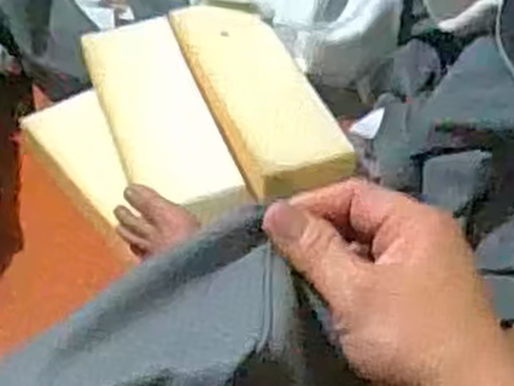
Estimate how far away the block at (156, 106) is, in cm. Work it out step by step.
Endpoints: (112, 29), (205, 221)
Actual size ~ 26.7 cm
Apparent size = sqrt((205 - 112)**2 + (221 - 29)**2) = 213 px
Focal length ~ 910 px
Depth = focal length * actual size / apparent size = 910 * 26.7 / 213 = 114.1 cm
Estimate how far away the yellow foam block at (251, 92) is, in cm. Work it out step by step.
Endpoints: (218, 6), (312, 189)
Actual size ~ 26.5 cm
Apparent size = sqrt((312 - 218)**2 + (189 - 6)**2) = 206 px
Depth = focal length * actual size / apparent size = 910 * 26.5 / 206 = 117.1 cm
